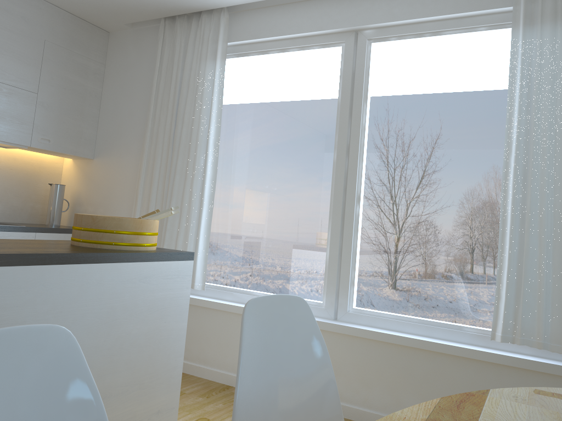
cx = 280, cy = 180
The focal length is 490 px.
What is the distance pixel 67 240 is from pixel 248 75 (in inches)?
74.4

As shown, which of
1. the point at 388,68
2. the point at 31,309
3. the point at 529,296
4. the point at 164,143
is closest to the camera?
the point at 31,309

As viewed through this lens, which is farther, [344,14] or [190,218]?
[190,218]

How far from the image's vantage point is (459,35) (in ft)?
9.77

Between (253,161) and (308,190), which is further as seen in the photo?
(253,161)

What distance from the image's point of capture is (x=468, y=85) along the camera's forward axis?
292cm

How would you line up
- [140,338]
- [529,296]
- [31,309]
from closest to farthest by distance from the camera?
[31,309]
[140,338]
[529,296]

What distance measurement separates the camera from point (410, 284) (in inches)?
115

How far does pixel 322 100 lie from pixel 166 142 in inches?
50.2

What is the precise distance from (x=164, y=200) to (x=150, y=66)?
3.91 ft

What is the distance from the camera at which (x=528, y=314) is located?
244 cm

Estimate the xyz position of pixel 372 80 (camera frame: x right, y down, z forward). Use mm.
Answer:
(604, -659, 3210)

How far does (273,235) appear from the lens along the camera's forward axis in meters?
3.42

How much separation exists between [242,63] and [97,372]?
2.52m

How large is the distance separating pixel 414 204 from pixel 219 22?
6.63 ft

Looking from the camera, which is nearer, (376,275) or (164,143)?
(376,275)

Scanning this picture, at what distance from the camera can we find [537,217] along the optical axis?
2.49m

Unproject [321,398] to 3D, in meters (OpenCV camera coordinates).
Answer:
(0.12, 0.67, 1.48)

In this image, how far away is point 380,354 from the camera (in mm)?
2869

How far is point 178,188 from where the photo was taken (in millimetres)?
3622

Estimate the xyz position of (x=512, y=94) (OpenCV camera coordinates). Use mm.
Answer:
(1282, -472, 2686)

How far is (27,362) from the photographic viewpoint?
0.83m

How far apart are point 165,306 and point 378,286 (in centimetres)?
141
